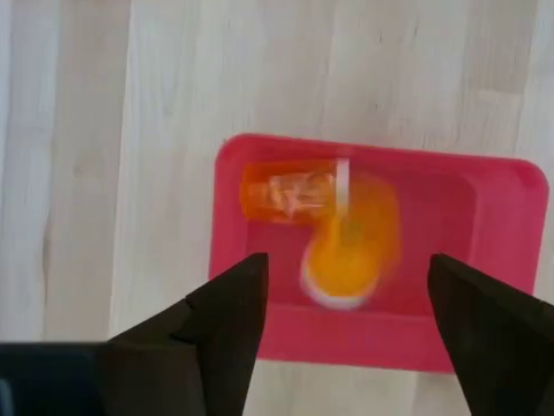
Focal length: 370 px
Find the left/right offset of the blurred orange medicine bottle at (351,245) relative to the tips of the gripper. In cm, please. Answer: right: 1.7 centimetres
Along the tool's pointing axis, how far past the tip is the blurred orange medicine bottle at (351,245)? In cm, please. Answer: 15.3 centimetres
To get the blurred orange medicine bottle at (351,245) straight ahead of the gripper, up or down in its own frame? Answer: down
